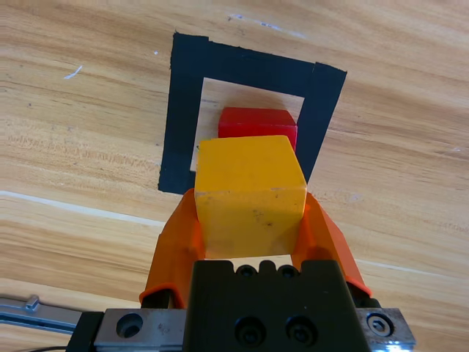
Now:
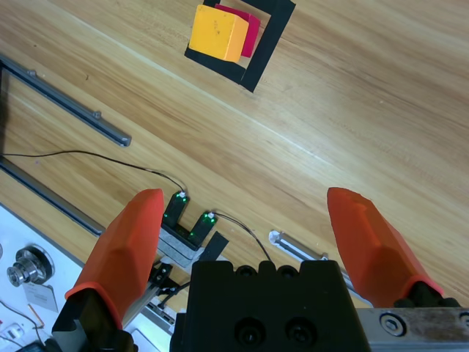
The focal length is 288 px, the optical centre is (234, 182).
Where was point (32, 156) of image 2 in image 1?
out of view
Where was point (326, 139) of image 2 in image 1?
[423, 247]
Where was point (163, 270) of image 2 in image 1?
out of view
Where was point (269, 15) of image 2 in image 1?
[301, 99]
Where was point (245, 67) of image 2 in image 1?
hidden
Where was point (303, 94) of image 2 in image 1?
[381, 200]
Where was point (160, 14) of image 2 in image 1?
[90, 136]
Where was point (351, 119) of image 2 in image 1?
[459, 214]
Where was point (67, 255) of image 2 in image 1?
out of view
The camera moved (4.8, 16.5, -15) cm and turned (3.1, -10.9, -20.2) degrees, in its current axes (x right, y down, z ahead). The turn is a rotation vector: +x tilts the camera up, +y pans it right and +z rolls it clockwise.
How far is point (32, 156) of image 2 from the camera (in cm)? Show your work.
Match in image 1: out of view, so can't triangulate
Depth ≈ 51.9 cm
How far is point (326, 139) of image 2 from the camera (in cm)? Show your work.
Match in image 1: (423, 247)
Lens distortion: small
With the camera's turn undone = (423, 247) rotated by (-3.1, 10.9, 20.2) degrees = (472, 358)
Shift in y = 358 - 139 = 219 px
Pixels from centre = 358 - 182 = 176 px
Depth = (focal length × move down - pixels from centre × move ahead) / shift = (288 × 16.5 - 176 × (-15)) / 219 = (4752 - (-2640)) / 219 = 7392 / 219 = 33.8 cm
